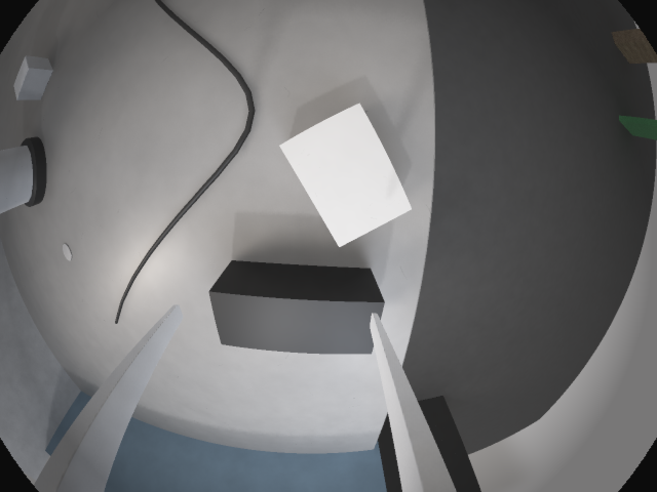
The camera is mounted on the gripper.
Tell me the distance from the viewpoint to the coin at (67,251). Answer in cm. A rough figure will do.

Estimated at 16 cm.

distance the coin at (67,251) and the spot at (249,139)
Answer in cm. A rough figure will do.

About 28 cm, straight-line.

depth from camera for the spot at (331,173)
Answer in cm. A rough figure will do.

About 12 cm.

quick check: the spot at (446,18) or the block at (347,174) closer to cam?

The block at (347,174) is the nearer one.

